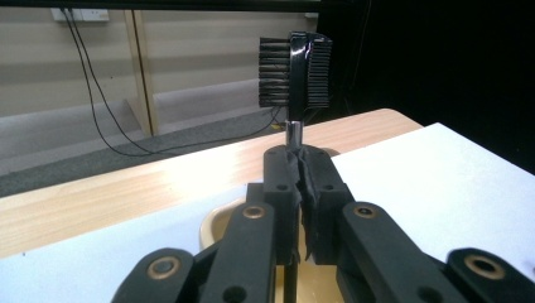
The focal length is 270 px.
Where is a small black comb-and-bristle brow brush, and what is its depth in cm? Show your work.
Pixel: (299, 53)
Edge pixels: (258, 89), (328, 92)
Size in the image = √((328 - 258)² + (92 - 89)²) = 70 px
Physical size ≈ 2.7 cm
Distance from the camera = focal length · physical size / size in the image = 270 · 2.7 / 70 = 10.4 cm
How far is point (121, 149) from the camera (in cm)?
135.0
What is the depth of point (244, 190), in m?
0.30
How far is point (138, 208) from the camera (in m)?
0.29
